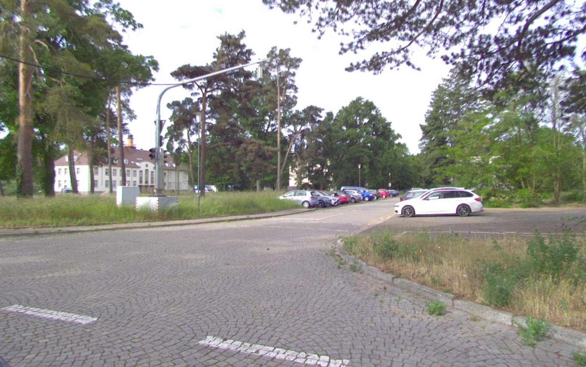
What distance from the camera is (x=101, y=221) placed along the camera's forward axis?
16.6 metres

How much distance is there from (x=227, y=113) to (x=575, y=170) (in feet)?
88.3

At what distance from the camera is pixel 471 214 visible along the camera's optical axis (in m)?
19.8

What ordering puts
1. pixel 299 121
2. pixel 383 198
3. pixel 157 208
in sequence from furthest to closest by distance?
pixel 299 121, pixel 383 198, pixel 157 208

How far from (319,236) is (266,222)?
6488mm

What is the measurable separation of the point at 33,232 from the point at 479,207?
20069mm

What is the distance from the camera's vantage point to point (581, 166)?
88.3ft

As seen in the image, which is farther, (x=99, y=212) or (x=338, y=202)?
(x=338, y=202)

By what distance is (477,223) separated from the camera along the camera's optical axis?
52.6 ft

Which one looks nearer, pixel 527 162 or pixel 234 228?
pixel 234 228

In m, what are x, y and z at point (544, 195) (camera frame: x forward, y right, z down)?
(25.17, 16.79, 0.76)

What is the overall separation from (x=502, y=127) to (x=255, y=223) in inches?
713

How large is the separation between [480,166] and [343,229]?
726 inches

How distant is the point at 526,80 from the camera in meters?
12.9

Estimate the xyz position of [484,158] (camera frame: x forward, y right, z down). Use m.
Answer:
(26.06, 13.25, -1.71)

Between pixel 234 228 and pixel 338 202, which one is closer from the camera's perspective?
pixel 234 228

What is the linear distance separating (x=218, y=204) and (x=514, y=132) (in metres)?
19.4

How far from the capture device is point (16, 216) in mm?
15521

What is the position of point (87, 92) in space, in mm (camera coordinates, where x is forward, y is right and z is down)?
(28556, -15477, -6643)

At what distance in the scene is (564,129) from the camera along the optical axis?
30.1 meters

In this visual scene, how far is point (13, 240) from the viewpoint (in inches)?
523

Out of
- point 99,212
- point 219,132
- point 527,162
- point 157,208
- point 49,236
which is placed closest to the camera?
point 49,236

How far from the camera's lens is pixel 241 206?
22.8m
